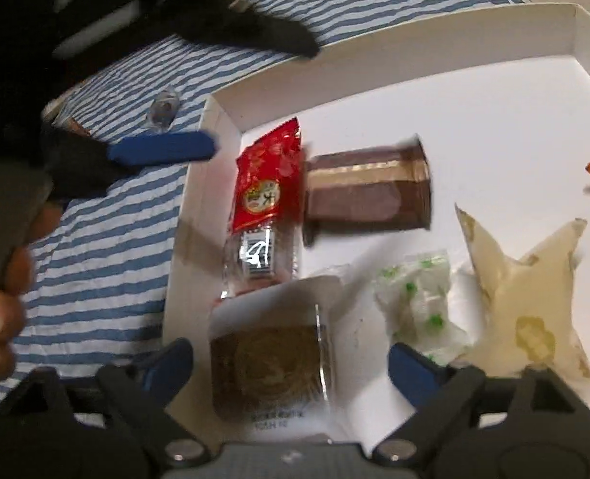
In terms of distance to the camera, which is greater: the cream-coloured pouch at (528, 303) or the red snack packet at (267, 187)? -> the red snack packet
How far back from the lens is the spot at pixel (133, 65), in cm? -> approximately 51.8 cm
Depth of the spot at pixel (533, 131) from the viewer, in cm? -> approximately 21.8 cm
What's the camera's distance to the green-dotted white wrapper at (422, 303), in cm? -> approximately 18.7 cm
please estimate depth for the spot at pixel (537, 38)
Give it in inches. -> approximately 8.8 in
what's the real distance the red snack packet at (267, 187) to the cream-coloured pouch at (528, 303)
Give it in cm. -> approximately 18.1 cm
